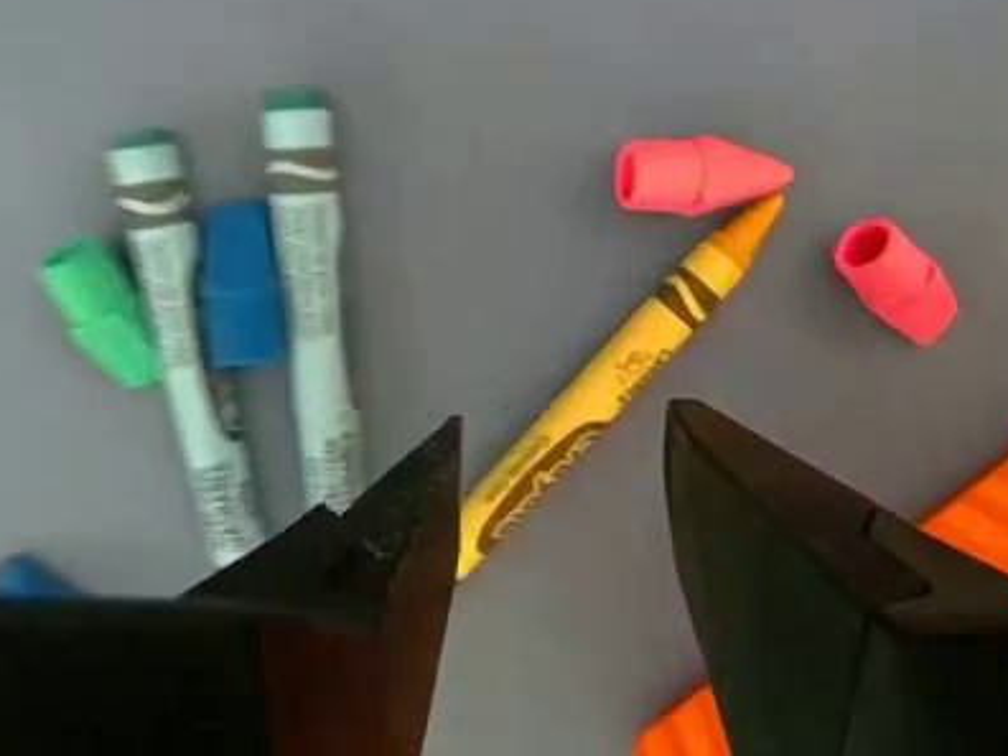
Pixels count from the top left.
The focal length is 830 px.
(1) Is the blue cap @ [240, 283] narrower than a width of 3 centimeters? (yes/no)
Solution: yes
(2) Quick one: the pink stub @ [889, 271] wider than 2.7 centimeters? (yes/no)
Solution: no
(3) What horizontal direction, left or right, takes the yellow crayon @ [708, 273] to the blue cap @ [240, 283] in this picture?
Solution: left
